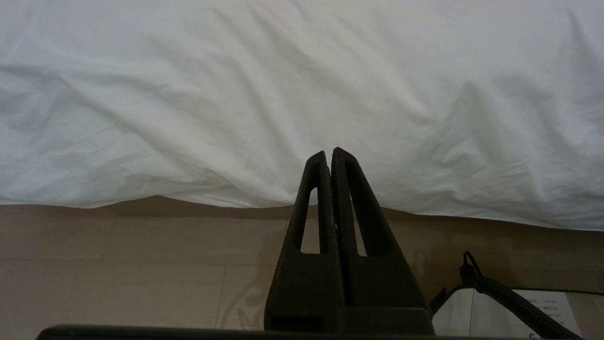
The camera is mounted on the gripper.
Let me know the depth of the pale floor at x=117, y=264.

0.79 meters

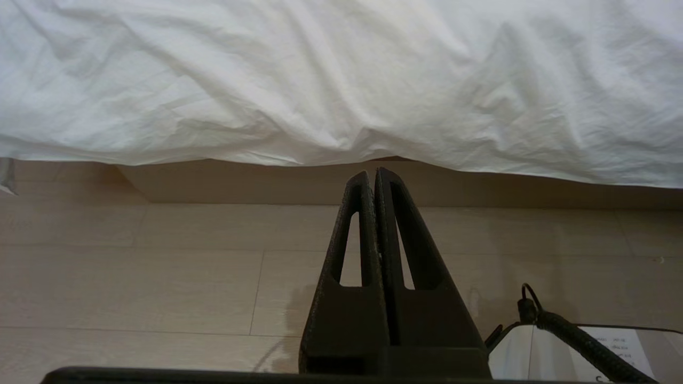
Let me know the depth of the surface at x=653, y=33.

0.40 meters

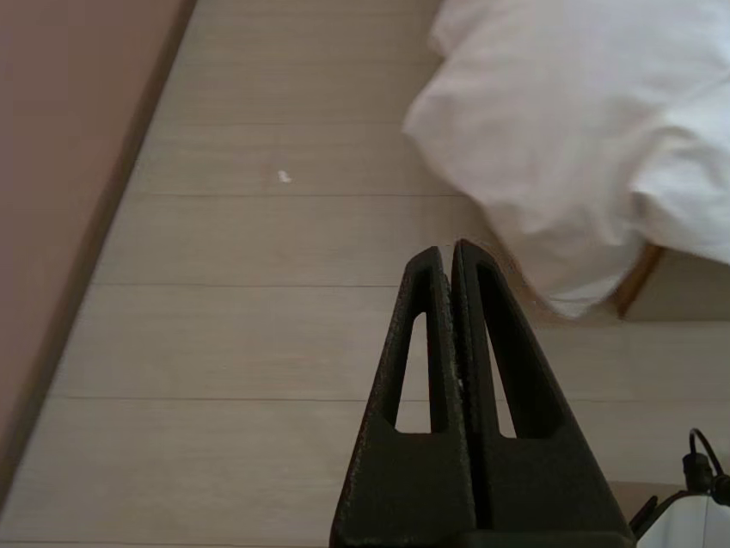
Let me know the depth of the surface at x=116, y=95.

1.06 meters

